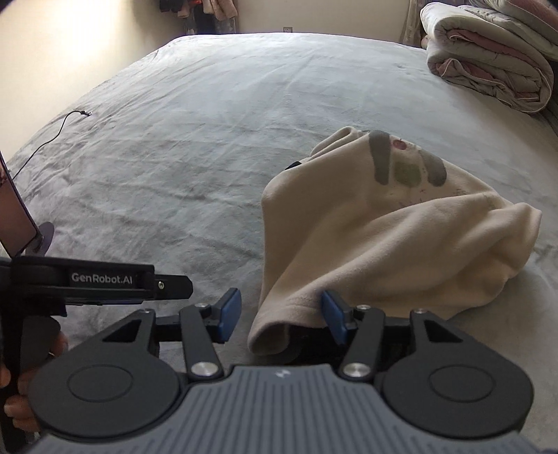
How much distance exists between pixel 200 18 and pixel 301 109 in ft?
7.60

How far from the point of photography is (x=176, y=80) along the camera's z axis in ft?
2.22

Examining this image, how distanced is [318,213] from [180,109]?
462 mm

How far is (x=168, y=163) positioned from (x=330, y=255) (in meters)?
0.31

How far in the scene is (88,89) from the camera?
4.125 feet

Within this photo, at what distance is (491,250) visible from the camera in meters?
0.20

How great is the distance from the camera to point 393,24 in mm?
1511

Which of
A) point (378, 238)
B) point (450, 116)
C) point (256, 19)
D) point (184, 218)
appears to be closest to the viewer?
point (378, 238)

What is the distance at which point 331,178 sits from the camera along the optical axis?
227 mm

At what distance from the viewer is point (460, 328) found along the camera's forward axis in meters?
0.19

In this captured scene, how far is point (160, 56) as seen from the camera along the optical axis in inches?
40.07

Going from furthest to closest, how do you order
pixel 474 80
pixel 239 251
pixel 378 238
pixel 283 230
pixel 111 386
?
1. pixel 474 80
2. pixel 239 251
3. pixel 283 230
4. pixel 378 238
5. pixel 111 386

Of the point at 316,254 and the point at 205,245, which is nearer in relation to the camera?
the point at 316,254

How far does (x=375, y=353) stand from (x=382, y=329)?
0.01m

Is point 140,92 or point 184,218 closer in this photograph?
point 184,218

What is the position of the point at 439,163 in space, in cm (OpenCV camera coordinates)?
(17.1, -7.3, 23.5)

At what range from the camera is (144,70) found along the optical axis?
0.88 metres

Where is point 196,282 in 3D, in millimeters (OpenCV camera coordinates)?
(-85, 51, 247)

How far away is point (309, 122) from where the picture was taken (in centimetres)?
42.4

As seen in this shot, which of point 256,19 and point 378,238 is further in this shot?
point 256,19

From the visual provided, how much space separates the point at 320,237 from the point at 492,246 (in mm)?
180

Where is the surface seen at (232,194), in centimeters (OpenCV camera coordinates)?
(-6.1, -4.7, 32.2)

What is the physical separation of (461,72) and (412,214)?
81.5cm
